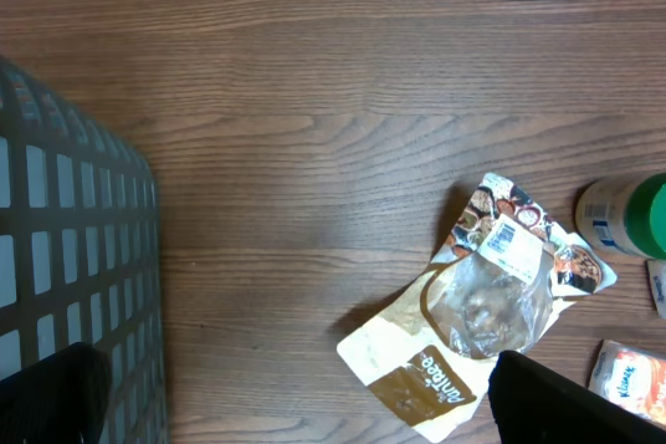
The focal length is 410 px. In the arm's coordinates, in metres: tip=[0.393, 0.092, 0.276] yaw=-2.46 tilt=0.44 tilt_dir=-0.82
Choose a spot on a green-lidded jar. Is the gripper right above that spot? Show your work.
Green-lidded jar: at (635, 205)
Where the gripper would land: (305, 257)
Gap right in the image ≈ 0.243 m
Gap up in the image ≈ 0.047 m
Image right, in the arm's axes = (cos(yaw), sin(yaw)) = (cos(-2.46), sin(-2.46)) = (-0.777, -0.630)
Image up, in the arm's axes = (-sin(yaw), cos(yaw)) = (0.630, -0.777)
Move = gap right × image right + gap up × image up = 0.243 × (-0.777, -0.630) + 0.047 × (0.630, -0.777) = (-0.159, -0.190) m
Goal = tip + move = (0.393, 0.092) + (-0.159, -0.190) = (0.234, -0.098) m
Length of the move = √((-0.159)² + (-0.190)²) = 0.248 m
Lined up (within 0.02 m)? 0.248 ≥ 0.02, so no
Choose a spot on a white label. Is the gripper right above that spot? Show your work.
White label: at (511, 248)
Where the gripper would land: (305, 257)
Gap right in the image ≈ 0.165 m
Gap up in the image ≈ 0.014 m
Image right, in the arm's axes = (cos(yaw), sin(yaw)) = (cos(-2.46), sin(-2.46)) = (-0.777, -0.630)
Image up, in the arm's axes = (-sin(yaw), cos(yaw)) = (0.630, -0.777)
Move = gap right × image right + gap up × image up = 0.165 × (-0.777, -0.630) + 0.014 × (0.630, -0.777) = (-0.119, -0.115) m
Goal = tip + move = (0.393, 0.092) + (-0.119, -0.115) = (0.274, -0.023) m
Length of the move = √((-0.119)² + (-0.115)²) = 0.165 m
Lined up (within 0.02 m)? 0.165 ≥ 0.02, so no
